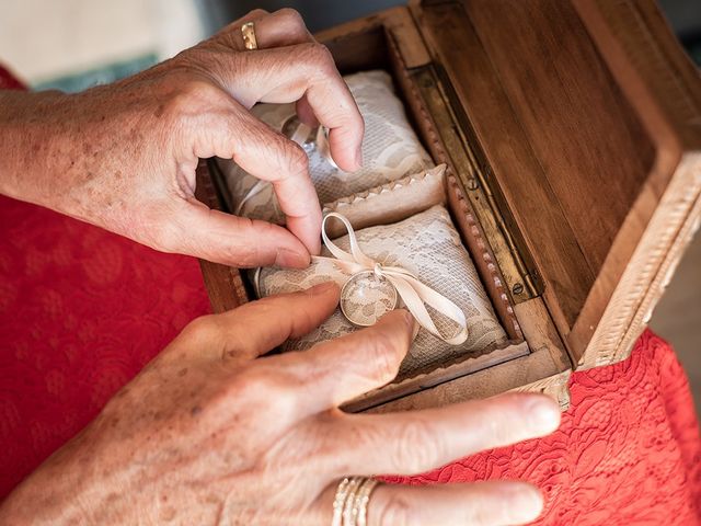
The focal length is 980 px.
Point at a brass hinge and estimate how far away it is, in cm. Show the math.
Pixel: (480, 185)
Opposite edges: (425, 67), (532, 297)
Apparent size = √((532 - 425)² + (297 - 67)²) = 254 px
True size ≈ 9.4 cm
Depth = focal length · true size / apparent size = 980 · 9.4 / 254 = 36.3 cm
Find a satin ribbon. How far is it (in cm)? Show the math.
Pixel: (398, 282)
Opposite edges: (321, 229), (467, 334)
Apparent size = √((467 - 321)² + (334 - 229)²) = 180 px
True size ≈ 6.3 cm
Depth = focal length · true size / apparent size = 980 · 6.3 / 180 = 34.3 cm
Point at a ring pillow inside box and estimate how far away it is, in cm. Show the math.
Pixel: (330, 180)
Opposite edges: (229, 193), (409, 123)
Apparent size = √((409 - 229)² + (193 - 123)²) = 193 px
True size ≈ 7.5 cm
Depth = focal length · true size / apparent size = 980 · 7.5 / 193 = 38.1 cm
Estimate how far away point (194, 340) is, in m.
0.32
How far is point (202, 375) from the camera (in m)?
0.31
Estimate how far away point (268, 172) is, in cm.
33.7
